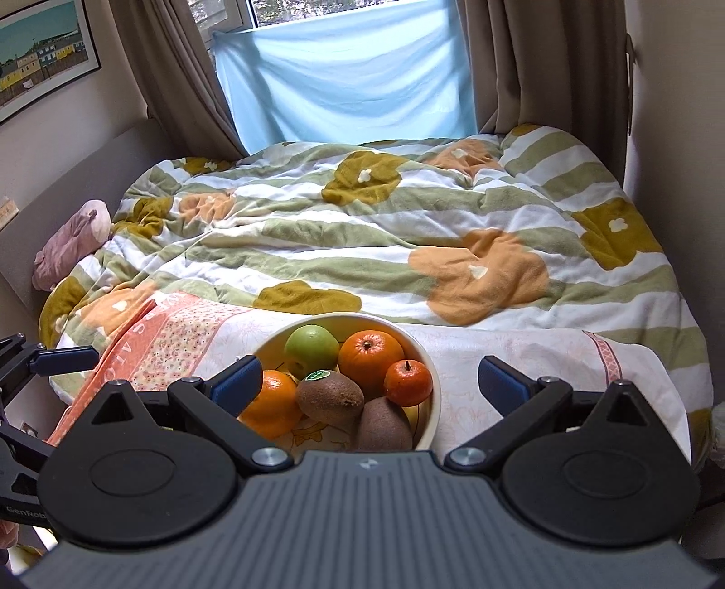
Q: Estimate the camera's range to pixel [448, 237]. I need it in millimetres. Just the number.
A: 729
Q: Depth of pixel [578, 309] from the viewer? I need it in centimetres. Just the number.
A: 51.1
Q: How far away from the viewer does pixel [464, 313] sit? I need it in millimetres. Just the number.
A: 579
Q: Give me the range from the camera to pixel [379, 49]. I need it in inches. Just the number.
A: 45.8
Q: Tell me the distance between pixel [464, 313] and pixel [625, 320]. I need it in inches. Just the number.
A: 11.6
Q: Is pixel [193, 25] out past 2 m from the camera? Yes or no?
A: no
